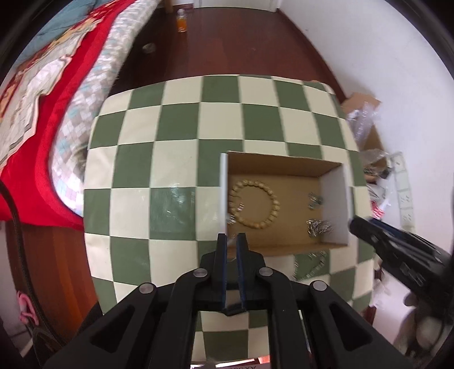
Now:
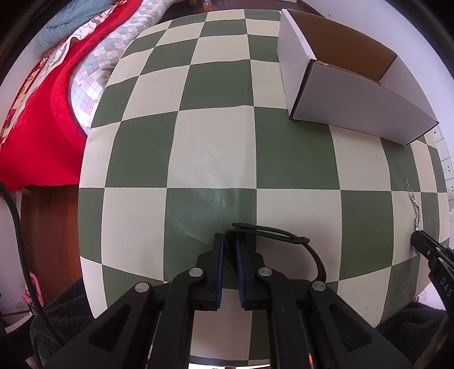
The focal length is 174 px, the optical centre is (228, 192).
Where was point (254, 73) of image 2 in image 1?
[198, 205]
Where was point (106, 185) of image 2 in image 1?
[114, 280]
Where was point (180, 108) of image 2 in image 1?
[150, 238]
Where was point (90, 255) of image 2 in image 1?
hidden
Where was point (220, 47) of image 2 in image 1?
[172, 163]
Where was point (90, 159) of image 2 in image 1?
[95, 259]
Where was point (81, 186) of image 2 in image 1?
[93, 276]
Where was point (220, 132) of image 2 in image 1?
[177, 259]
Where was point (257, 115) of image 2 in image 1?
[198, 247]
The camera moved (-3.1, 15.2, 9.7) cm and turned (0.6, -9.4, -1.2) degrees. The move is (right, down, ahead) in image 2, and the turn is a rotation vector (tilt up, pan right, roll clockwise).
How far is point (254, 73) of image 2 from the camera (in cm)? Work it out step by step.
Match in image 1: (198, 205)
Lens distortion: too large to triangulate
Depth ≈ 15.8 cm
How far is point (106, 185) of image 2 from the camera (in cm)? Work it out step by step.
Match in image 1: (114, 280)
Lens distortion: too large to triangulate
Depth ≈ 14.6 cm
